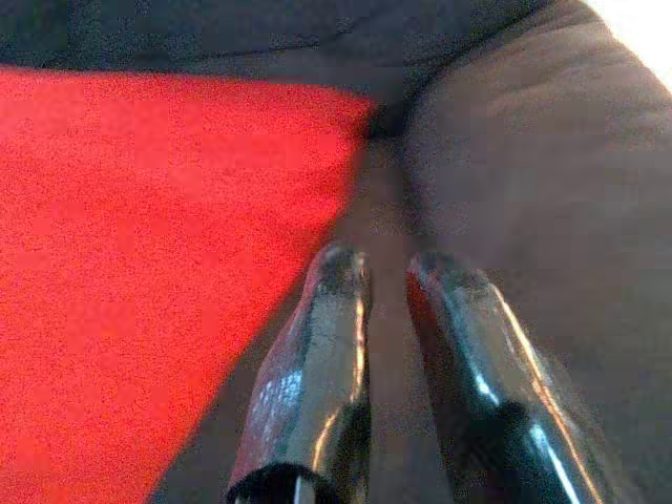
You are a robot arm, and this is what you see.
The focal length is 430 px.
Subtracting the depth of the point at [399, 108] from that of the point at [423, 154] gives -8 centimetres.
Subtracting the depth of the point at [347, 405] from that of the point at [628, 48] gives 32 centimetres.
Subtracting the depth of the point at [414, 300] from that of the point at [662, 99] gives 24 centimetres.
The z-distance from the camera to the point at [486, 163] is 37 centimetres.
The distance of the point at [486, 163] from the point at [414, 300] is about 32 centimetres.
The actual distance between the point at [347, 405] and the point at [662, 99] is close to 39 centimetres.
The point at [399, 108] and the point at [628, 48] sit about 25 centimetres from each other.
